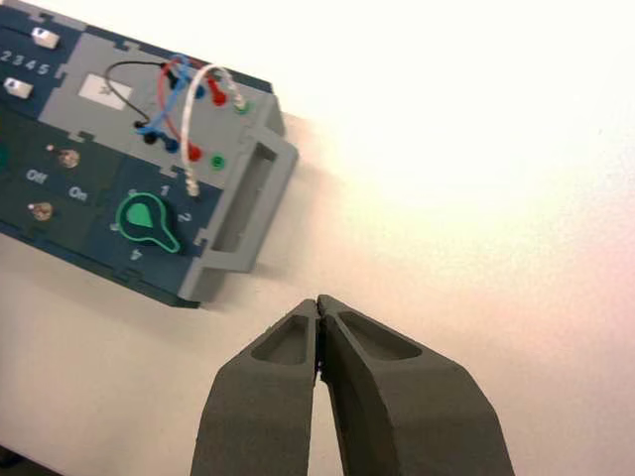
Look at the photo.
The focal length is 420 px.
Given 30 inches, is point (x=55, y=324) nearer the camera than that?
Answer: Yes
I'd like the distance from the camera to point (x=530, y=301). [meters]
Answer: 0.428 meters
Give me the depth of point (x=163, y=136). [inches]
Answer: 14.7 inches
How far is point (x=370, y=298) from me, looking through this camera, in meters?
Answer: 0.433 meters
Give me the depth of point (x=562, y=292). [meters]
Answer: 0.429 meters
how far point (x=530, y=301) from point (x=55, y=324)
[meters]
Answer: 0.494 meters
